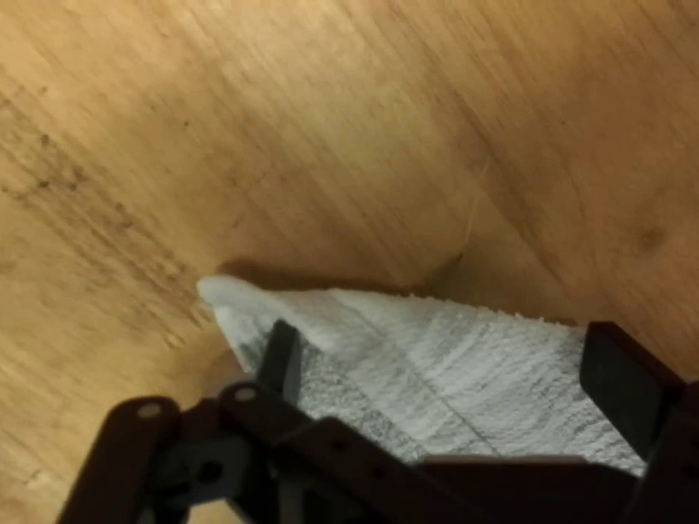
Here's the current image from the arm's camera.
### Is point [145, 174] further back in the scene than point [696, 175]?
nope

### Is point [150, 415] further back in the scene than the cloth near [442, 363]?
nope

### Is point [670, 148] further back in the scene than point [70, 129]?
yep

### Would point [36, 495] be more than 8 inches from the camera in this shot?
nope

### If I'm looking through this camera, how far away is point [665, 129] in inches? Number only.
6.4

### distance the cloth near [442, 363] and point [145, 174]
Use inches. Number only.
3.9

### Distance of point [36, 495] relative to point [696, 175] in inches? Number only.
8.6

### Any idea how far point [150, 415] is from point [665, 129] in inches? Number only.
6.4

